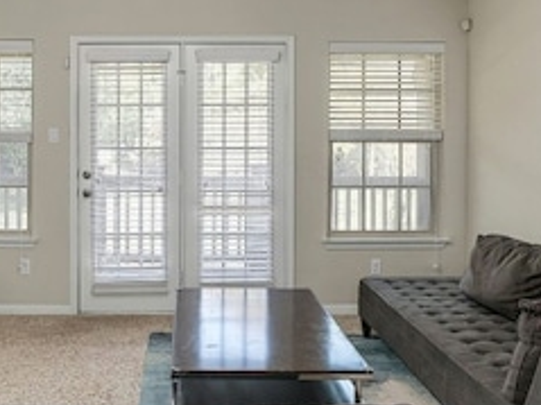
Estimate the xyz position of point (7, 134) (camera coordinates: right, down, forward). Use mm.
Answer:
(-1978, -510, 4799)

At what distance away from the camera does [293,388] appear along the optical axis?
2876mm

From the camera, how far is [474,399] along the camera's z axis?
2897 mm

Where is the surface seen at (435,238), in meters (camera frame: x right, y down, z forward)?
(1.20, 0.27, 5.29)

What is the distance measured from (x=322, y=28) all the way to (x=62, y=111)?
2.03 m

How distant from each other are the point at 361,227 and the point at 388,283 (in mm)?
807

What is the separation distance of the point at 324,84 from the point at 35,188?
2.30 m

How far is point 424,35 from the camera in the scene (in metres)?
5.18

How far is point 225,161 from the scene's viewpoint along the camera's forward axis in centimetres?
504

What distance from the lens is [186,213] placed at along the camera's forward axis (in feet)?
16.5

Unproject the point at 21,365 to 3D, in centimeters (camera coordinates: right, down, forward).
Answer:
(-148, 96, 382)

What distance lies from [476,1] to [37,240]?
3.66 metres

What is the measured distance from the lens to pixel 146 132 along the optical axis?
494 cm

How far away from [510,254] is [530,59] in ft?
4.13

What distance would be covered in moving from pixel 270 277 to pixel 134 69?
73.6 inches

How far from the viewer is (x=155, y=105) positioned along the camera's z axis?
16.2 feet

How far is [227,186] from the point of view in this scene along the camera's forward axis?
5.05m

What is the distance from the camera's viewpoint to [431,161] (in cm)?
533
